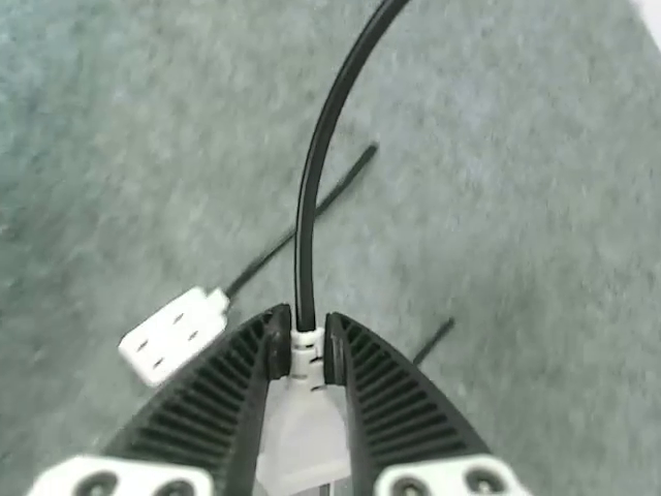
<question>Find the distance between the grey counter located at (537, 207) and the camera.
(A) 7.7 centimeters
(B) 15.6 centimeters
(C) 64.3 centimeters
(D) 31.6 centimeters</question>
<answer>D</answer>
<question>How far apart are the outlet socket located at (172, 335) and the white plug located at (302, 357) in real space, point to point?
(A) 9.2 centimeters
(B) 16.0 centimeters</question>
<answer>B</answer>
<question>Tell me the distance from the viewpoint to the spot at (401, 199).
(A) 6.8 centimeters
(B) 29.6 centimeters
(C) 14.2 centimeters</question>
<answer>B</answer>
